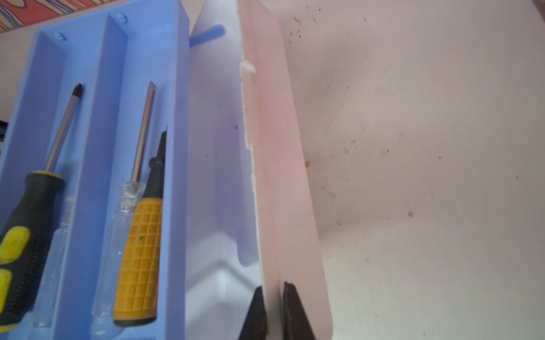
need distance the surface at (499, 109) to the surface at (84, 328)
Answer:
Approximately 0.432 m.
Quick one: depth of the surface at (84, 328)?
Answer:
About 0.129 m from the camera.
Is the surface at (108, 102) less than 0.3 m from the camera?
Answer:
Yep.
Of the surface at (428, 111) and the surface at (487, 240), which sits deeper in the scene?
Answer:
The more distant is the surface at (428, 111).
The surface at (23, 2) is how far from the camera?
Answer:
The depth is 0.469 m.
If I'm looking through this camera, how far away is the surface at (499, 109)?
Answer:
0.250 m or so.
